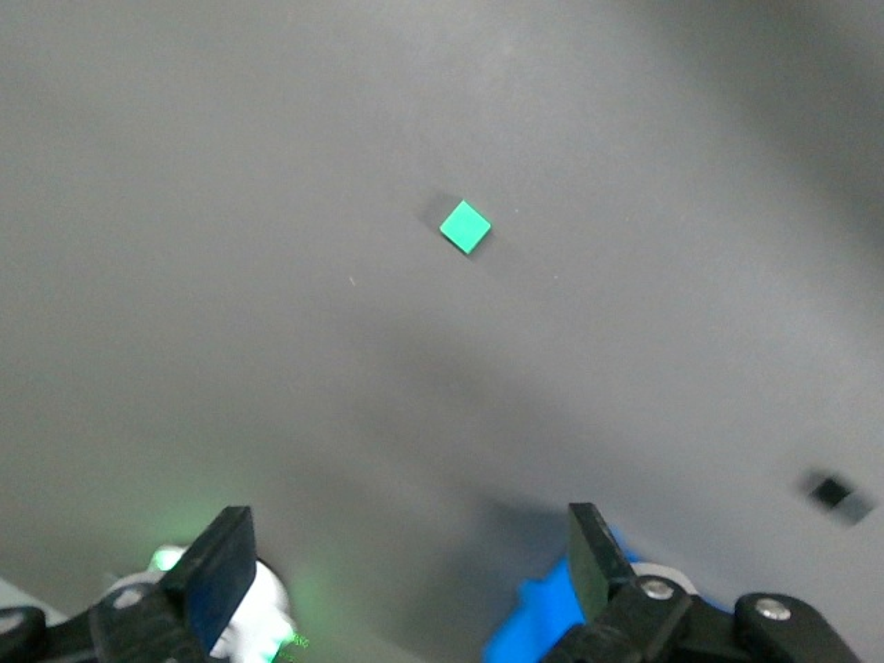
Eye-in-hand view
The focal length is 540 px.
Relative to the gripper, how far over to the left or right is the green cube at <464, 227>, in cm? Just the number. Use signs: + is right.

+2.8

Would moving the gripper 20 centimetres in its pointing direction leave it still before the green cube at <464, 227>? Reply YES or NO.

YES

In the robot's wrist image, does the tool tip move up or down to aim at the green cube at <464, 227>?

up

